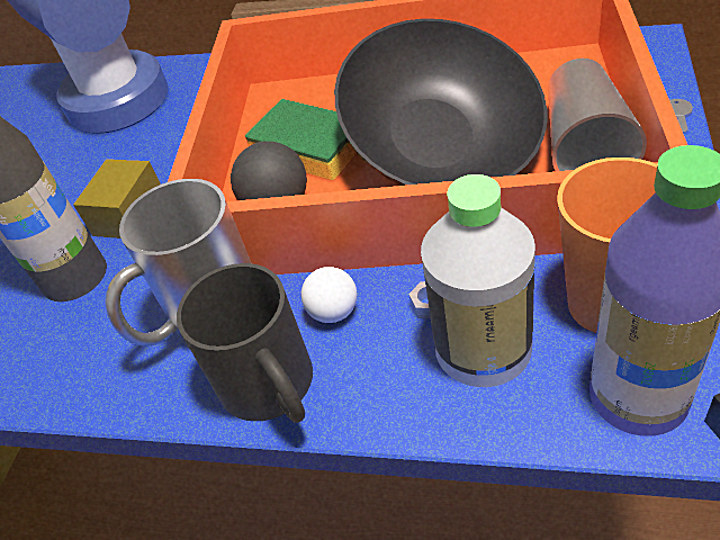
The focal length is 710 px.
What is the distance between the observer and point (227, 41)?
2.382 feet

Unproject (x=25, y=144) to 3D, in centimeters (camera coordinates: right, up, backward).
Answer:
(-25.1, 9.4, -53.2)

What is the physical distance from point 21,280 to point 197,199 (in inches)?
8.96

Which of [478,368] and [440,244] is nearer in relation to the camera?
[440,244]

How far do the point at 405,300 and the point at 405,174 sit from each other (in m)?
0.128

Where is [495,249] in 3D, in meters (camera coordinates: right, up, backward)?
(0.078, 0.012, -0.410)

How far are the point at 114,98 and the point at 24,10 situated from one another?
11.6 cm

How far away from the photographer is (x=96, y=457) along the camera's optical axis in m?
1.497

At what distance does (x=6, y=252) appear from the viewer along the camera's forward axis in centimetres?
67.4

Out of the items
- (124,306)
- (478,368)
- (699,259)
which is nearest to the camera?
(699,259)

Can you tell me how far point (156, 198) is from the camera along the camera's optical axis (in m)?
0.519

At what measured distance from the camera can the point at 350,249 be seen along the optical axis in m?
0.569

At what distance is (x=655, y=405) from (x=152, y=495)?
1.213 meters

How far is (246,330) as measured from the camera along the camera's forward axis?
1.755 feet

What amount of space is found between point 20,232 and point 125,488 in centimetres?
102.2

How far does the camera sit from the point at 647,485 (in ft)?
1.451

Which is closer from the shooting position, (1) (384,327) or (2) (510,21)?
(1) (384,327)

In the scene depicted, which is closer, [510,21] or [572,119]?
[572,119]

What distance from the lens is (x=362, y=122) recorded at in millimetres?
637

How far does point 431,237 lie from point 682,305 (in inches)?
5.80

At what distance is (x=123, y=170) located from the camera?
660 mm

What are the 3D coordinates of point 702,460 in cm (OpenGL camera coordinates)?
(20.9, -11.6, -43.3)

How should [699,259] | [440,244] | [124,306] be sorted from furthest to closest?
1. [124,306]
2. [440,244]
3. [699,259]
